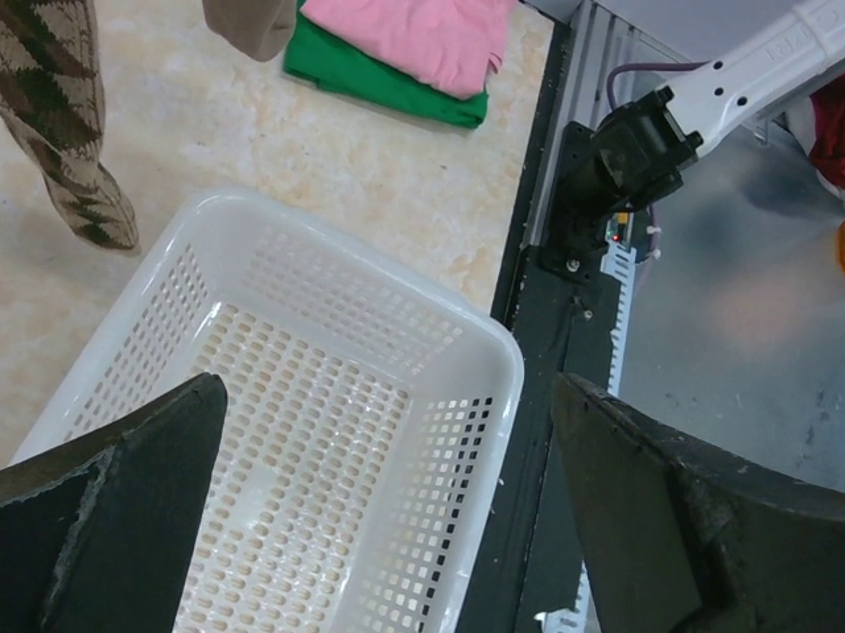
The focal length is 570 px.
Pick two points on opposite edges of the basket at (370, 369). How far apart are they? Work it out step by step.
Actual size ≈ 26.7 cm
Edges: (93, 336), (476, 552)
Size in pixels = √((476 − 93)² + (552 − 336)²) = 440 px
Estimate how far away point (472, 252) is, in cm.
56.3
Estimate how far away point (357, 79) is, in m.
0.559
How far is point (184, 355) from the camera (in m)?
0.439
